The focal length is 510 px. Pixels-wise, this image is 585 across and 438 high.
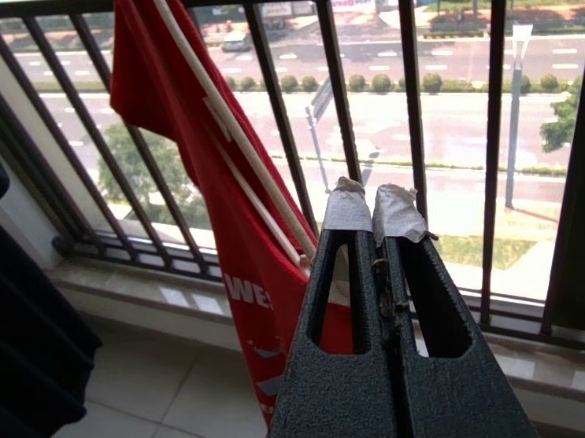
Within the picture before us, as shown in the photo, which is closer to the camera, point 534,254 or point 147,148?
point 534,254

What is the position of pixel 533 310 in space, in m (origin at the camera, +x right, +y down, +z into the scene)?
(0.532, 0.201, 1.089)

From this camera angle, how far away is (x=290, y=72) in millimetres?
904

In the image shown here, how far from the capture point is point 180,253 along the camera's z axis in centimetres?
162.2

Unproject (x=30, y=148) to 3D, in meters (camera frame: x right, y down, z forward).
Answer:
(-0.719, -0.195, 1.453)

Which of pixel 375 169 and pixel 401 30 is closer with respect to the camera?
pixel 401 30

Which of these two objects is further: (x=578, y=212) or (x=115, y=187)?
(x=115, y=187)

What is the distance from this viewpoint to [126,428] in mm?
1551

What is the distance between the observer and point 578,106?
0.711 metres

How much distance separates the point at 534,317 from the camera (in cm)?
107.9

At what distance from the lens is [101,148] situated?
1.391 meters

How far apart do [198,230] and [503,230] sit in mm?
886

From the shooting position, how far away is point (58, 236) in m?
1.714

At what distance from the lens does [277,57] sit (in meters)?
0.891

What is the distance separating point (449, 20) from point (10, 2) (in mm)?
888

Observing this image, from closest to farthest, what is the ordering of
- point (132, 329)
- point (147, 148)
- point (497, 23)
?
point (497, 23) < point (147, 148) < point (132, 329)

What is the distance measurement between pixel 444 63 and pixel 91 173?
1.104 meters

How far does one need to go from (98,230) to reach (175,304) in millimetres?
392

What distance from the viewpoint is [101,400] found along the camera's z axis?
5.420 ft

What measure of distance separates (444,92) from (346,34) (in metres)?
0.180

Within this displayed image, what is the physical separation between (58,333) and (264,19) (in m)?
0.650

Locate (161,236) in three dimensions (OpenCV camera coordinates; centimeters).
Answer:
(-41.1, 5.5, 164.8)

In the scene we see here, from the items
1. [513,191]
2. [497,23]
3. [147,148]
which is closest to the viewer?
[497,23]
